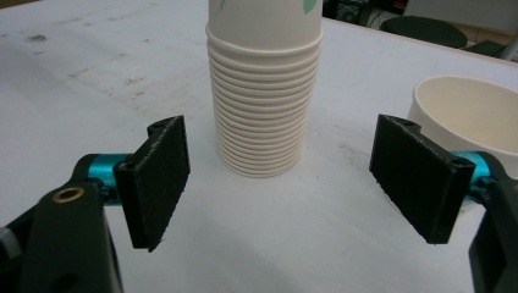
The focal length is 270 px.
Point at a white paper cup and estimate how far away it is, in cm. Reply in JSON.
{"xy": [464, 108], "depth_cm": 17.5}
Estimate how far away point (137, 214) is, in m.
0.072
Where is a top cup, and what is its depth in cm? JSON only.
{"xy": [275, 26], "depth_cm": 13.2}
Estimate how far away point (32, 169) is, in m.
0.207
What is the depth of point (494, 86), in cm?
16.3
